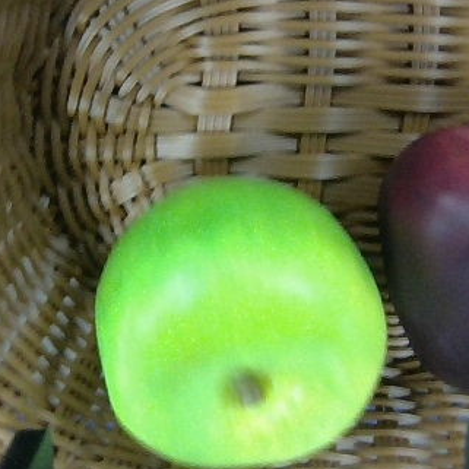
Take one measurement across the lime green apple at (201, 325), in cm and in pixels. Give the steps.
Real span ≈ 7.7 cm
Opposite edges: (96, 334), (382, 310)
Span in the image = √((382 − 96)² + (334 − 310)²) = 287 px
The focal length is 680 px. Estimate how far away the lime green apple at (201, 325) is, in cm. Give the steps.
Distance from the camera = focal length × real span ÷ span in the image = 680 × 7.7 ÷ 287 = 18.2 cm
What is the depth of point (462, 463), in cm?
23.3
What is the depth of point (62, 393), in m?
0.211
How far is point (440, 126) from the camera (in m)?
0.230
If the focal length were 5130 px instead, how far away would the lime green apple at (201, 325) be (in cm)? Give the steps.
Distance from the camera = focal length × real span ÷ span in the image = 5130 × 7.7 ÷ 287 = 137.6 cm
